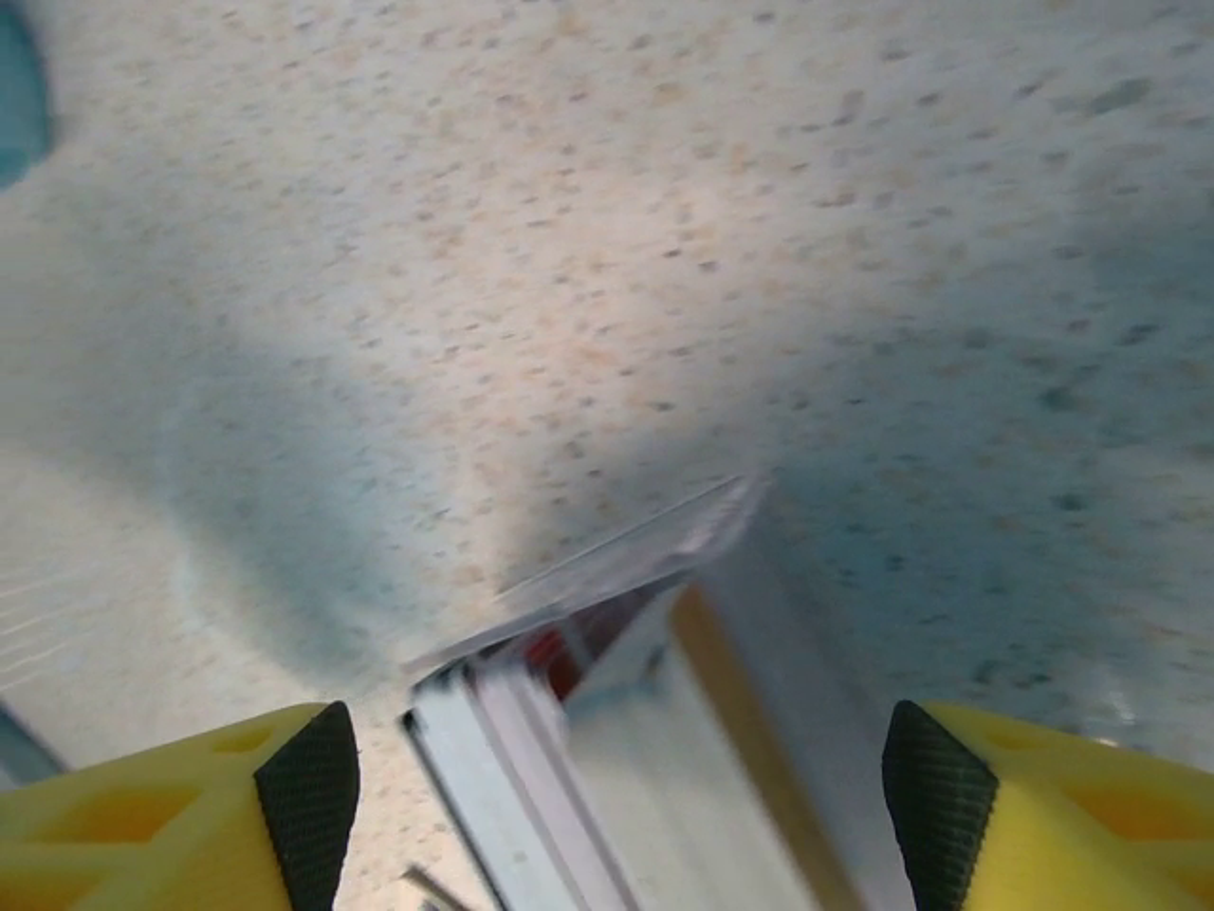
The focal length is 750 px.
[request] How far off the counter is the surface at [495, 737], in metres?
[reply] 0.058 m
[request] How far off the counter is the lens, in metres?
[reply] 0.136 m
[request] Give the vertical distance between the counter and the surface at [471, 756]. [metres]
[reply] 0.059 m
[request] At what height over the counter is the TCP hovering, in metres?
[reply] 0.072 m
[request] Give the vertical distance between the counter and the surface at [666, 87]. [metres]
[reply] 0.000 m
